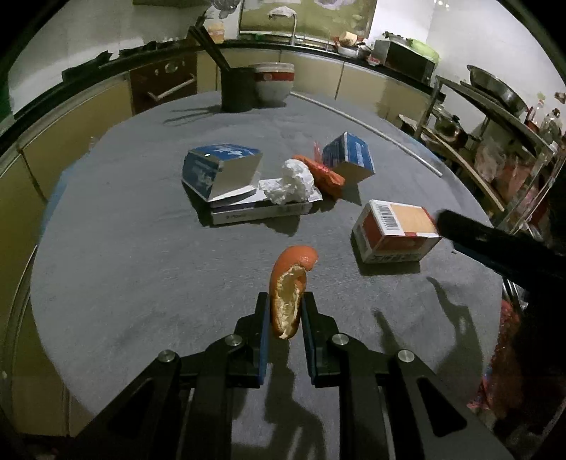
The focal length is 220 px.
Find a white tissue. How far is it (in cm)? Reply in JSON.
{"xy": [295, 185], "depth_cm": 19.0}
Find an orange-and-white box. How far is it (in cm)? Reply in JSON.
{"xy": [390, 232], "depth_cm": 17.2}
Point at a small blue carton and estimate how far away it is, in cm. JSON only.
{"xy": [219, 171], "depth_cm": 18.3}
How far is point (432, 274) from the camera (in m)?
0.21
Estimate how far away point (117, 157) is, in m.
0.27
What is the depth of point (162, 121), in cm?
36.4
